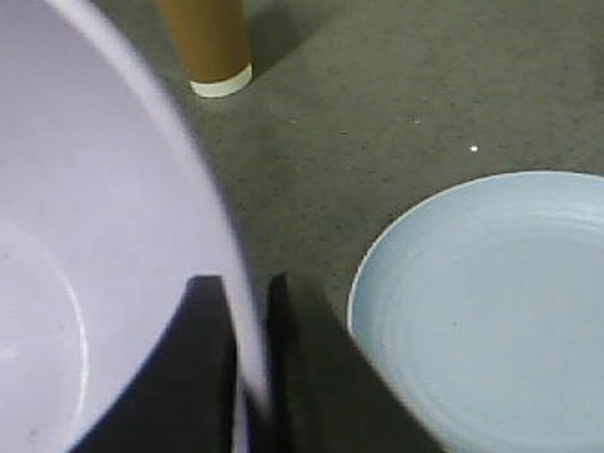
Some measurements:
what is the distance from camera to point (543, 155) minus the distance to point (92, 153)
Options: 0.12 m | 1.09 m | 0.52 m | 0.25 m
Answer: 0.52 m
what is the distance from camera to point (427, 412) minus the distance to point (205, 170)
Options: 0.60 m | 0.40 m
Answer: 0.40 m
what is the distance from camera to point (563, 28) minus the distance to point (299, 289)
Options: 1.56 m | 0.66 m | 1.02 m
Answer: 0.66 m
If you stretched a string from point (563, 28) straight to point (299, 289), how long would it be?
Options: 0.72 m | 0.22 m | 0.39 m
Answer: 0.72 m
